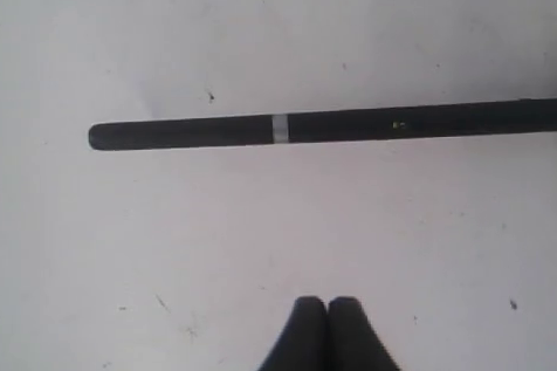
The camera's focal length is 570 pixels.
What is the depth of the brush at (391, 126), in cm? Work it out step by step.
True span ~ 1.0 cm
Edges: (390, 108), (392, 139)
Apparent span = sqrt((392 - 390)**2 + (139 - 108)**2) = 31 px
Depth = focal length * true span / apparent span = 570 * 1.0 / 31 = 18.4 cm
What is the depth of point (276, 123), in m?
0.179
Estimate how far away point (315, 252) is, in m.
0.224
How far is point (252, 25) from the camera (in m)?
0.197
